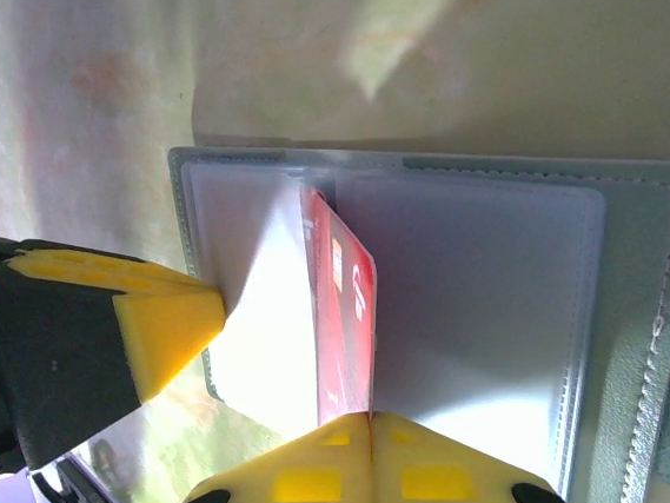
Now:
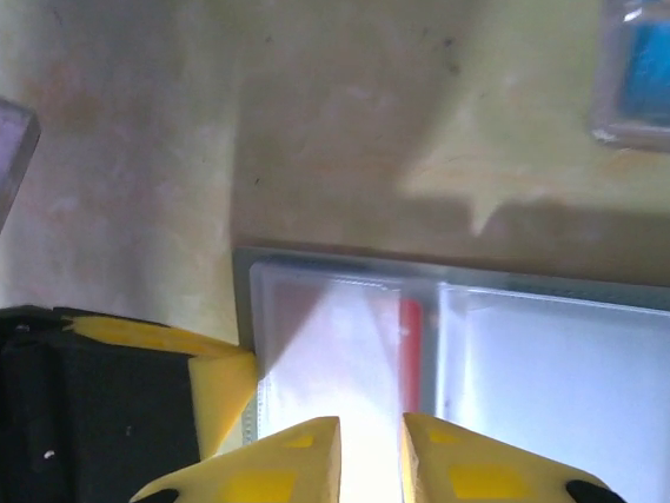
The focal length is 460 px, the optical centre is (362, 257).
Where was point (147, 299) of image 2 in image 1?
[127, 233]
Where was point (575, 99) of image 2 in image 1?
out of view
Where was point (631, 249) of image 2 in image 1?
[498, 95]
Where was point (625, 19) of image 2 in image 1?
out of view
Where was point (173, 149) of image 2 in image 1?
[120, 78]
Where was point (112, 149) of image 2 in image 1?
[82, 89]
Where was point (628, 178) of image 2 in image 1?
[484, 7]
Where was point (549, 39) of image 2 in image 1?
out of view
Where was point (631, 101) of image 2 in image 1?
out of view
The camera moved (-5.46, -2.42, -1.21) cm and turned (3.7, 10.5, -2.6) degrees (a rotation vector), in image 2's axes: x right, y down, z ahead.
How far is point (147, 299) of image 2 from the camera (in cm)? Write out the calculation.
Same point in image 1: (127, 233)
Lens distortion: small
Without the rotation = (127, 233) rotated by (-3.7, -10.5, 2.6) degrees = (10, 248)
Disparity in x = 10 - 147 = -137 px
Pixels from centre = 10 - 362 = -352 px
Depth = (focal length · move right - pixels from centre · move ahead) / disparity = (460 · (-5.46) - (-352) · (-1.21)) / (-137) = (-2511.6 - 425.92) / (-137) = -2937.52 / (-137) = 21.4 cm
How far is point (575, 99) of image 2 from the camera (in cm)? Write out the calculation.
Same point in image 1: out of view, so can't triangulate
Estimated depth ≈ 11.2 cm
